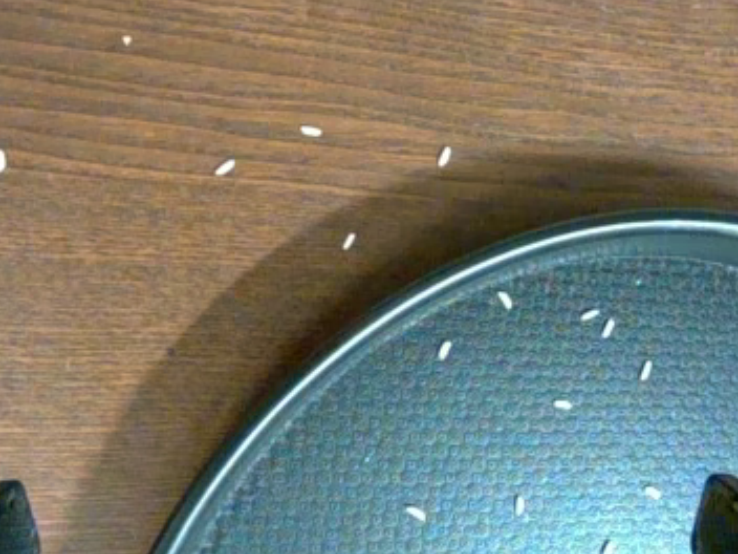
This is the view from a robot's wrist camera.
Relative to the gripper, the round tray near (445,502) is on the right.
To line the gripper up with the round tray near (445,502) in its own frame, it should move 2.5cm to the right and 9.5cm down.
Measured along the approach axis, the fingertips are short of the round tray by 9.8cm.
